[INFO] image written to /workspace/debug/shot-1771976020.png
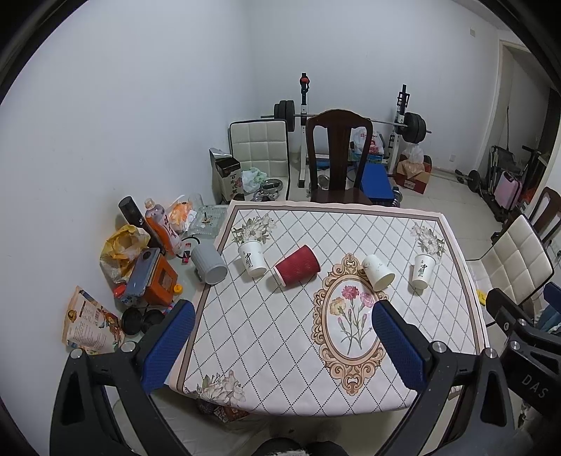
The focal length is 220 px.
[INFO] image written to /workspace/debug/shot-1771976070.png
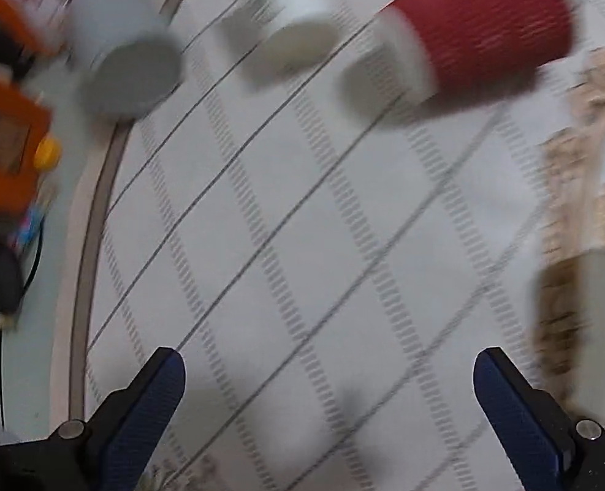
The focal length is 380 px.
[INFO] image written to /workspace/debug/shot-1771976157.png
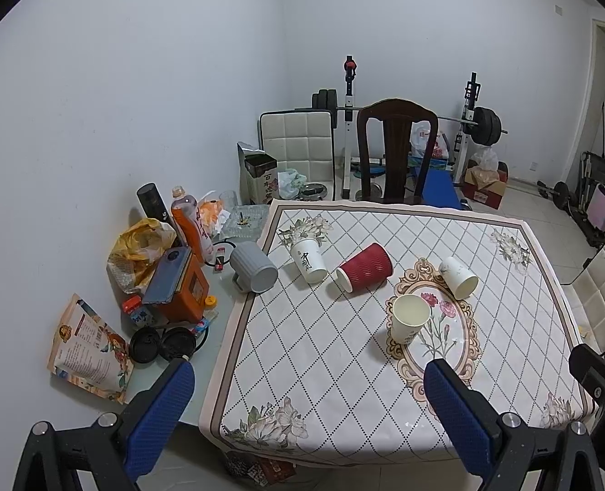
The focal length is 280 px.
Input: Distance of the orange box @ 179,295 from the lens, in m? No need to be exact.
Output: 0.51
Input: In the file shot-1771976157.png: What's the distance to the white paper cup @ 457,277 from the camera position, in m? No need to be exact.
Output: 0.54
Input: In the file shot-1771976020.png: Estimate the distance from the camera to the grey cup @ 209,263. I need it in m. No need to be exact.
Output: 0.55
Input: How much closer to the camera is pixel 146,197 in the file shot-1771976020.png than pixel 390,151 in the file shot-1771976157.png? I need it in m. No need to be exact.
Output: 0.64
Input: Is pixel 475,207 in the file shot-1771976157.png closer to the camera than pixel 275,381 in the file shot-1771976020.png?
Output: Nope.
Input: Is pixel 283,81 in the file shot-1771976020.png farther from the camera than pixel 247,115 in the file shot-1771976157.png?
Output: Yep.
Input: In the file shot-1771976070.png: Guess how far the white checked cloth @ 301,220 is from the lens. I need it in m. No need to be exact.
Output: 0.22
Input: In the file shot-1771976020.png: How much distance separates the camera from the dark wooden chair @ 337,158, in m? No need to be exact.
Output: 1.23
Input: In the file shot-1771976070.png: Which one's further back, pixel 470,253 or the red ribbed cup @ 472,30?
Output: pixel 470,253
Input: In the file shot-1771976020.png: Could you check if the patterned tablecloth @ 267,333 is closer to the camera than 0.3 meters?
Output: Nope.
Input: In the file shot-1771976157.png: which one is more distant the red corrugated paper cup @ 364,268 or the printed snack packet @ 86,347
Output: red corrugated paper cup
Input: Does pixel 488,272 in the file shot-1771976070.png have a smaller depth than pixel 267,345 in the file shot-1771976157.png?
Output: Yep.
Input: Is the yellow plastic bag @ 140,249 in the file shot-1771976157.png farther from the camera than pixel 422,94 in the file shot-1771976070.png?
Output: Yep.
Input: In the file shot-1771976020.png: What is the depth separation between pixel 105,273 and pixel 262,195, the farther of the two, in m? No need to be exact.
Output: 0.86
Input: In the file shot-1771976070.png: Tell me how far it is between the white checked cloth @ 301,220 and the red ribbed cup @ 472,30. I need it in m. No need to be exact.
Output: 0.15
